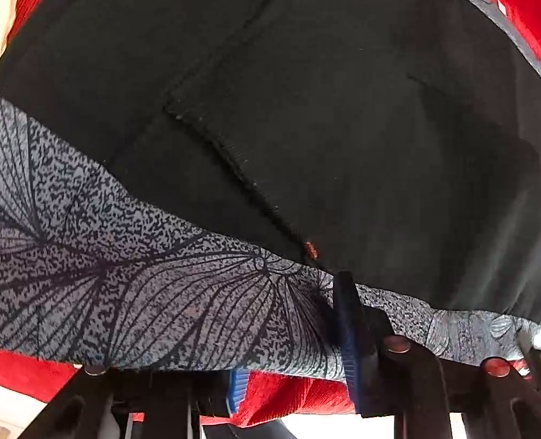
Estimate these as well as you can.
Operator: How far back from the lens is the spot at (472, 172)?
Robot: Roughly 17.7cm.
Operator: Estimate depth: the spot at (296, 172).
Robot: Maybe 13.8cm.
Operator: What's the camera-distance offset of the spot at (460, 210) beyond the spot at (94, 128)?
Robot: Looks like 7.0cm.
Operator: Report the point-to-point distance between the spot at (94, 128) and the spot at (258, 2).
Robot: Approximately 8.7cm.
